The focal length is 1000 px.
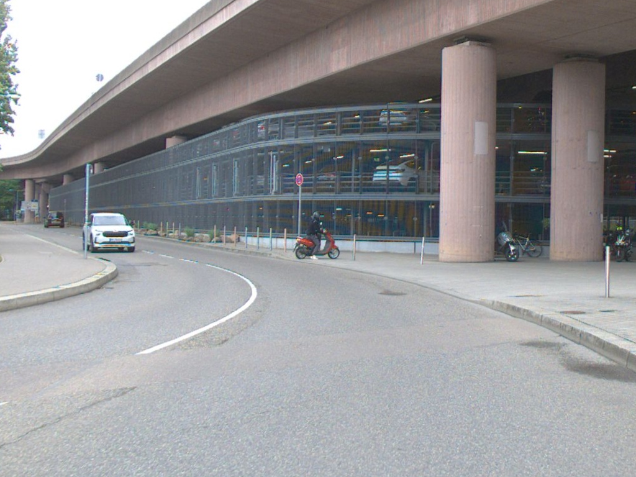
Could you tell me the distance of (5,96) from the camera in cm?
7635

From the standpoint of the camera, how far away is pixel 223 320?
49.7ft

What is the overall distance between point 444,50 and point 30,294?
2118 cm

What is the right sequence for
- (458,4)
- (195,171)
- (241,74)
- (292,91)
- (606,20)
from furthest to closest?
1. (195,171)
2. (241,74)
3. (292,91)
4. (458,4)
5. (606,20)

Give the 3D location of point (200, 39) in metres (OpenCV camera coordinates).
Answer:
(-6.11, -9.96, 53.07)

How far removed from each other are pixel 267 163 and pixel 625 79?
1863 centimetres

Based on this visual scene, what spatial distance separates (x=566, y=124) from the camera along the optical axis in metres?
37.0

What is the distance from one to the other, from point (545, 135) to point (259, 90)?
19.8m

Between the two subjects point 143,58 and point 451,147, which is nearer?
point 451,147

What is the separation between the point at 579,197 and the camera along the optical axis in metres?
36.8

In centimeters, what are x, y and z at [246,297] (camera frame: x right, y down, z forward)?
(-145, 115, 2101)

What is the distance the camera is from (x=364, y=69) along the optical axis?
4385 cm

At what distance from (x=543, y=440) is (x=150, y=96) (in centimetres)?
7218

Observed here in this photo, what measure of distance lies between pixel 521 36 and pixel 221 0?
63.1 feet

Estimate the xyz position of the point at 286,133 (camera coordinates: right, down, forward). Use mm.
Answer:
(-1735, -5435, 54778)

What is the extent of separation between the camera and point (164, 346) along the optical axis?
11737 millimetres

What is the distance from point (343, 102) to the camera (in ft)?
181

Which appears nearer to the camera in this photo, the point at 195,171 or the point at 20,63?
the point at 195,171

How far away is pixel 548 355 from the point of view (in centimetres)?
1130

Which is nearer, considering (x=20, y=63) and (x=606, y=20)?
(x=606, y=20)

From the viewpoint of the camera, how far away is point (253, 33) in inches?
1969

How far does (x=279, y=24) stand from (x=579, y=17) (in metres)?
19.2

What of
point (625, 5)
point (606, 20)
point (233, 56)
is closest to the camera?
point (625, 5)
